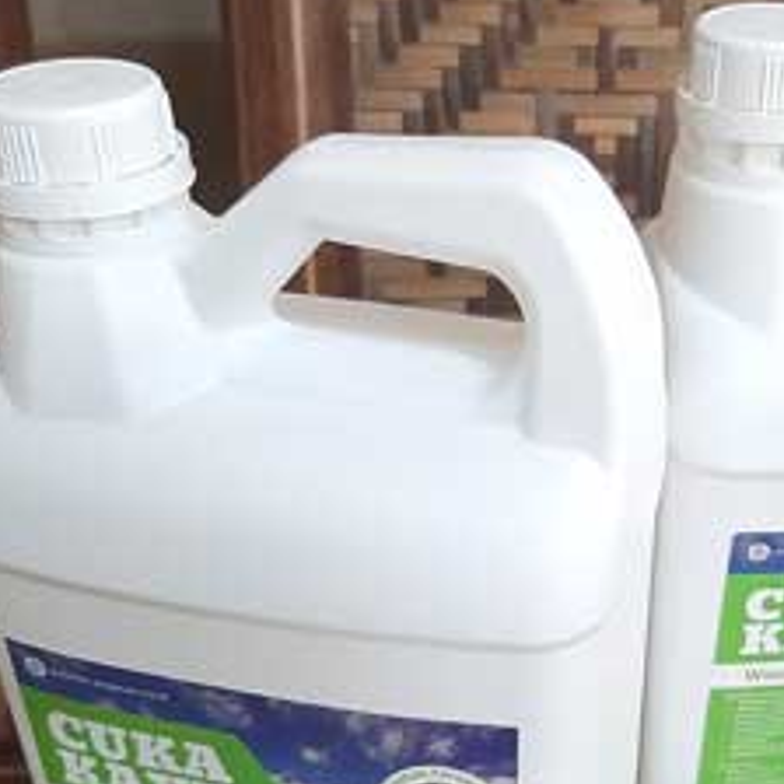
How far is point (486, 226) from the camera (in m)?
0.309
